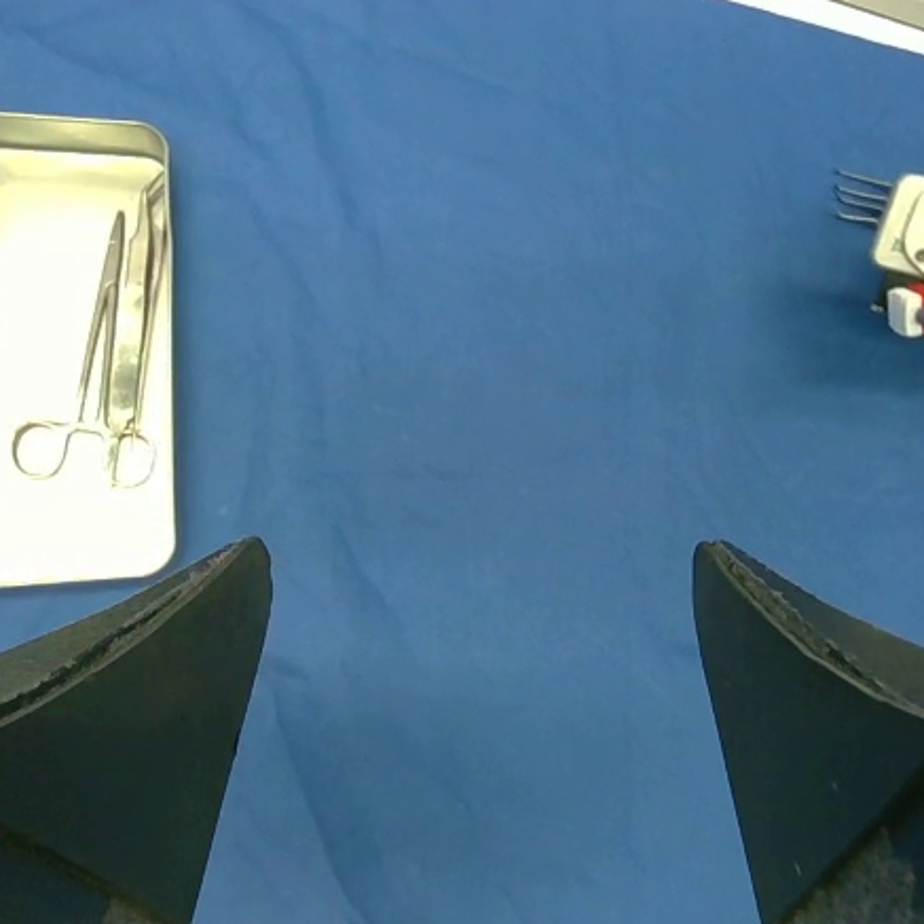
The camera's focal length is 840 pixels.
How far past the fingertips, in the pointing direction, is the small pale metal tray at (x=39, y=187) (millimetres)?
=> About 250 millimetres
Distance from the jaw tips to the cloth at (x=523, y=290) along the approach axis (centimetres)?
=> About 26 centimetres
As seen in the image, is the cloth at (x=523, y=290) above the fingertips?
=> Yes
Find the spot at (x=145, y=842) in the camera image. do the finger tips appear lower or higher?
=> Higher
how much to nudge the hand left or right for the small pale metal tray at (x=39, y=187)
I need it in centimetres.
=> Left: 21 centimetres
